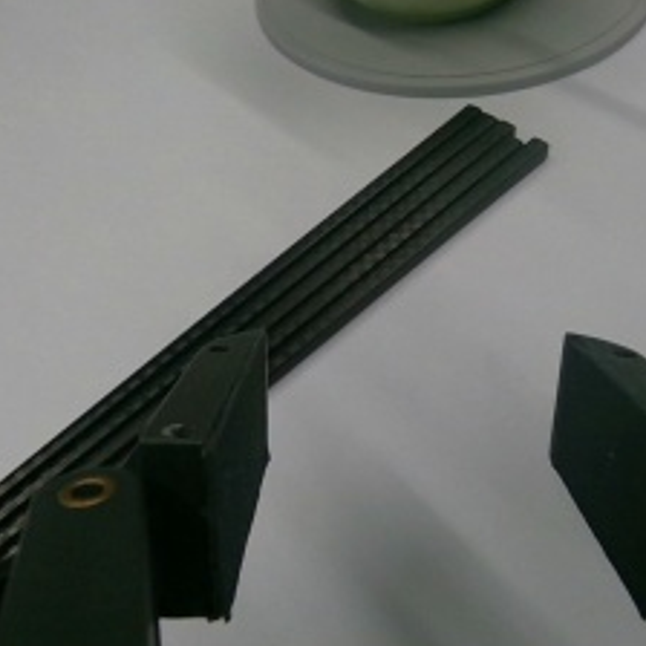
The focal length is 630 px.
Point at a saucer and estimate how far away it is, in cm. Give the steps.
Location: (459, 50)
Edge pixels: (272, 41), (624, 41)
Span in the image = 624 - 272 = 352 px
Real span ≈ 12.7 cm
Distance from the camera = focal length × real span / span in the image = 630 × 12.7 / 352 = 22.7 cm
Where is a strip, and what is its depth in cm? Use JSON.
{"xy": [361, 232], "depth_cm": 17.9}
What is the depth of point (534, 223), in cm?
17.9
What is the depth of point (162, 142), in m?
0.22
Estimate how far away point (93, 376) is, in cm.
16.4
